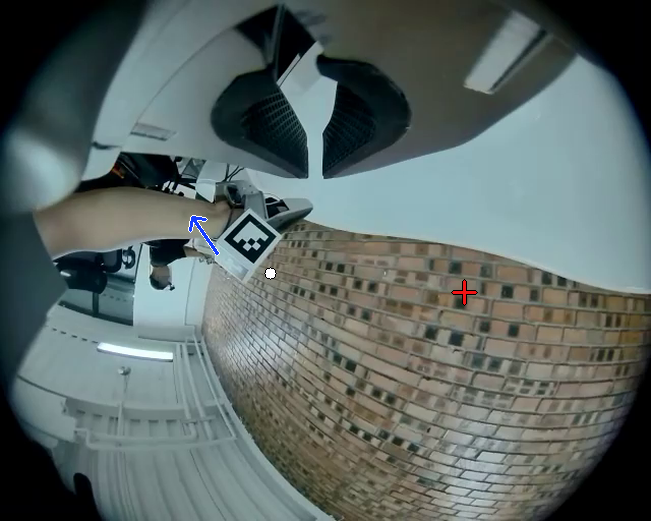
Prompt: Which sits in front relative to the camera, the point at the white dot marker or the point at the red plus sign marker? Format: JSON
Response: {"value": "point at the red plus sign marker"}

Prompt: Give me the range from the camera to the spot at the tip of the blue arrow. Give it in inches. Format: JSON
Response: {"value_in": 7.0}

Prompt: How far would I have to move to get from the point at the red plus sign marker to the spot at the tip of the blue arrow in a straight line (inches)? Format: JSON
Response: {"value_in": 28.6}

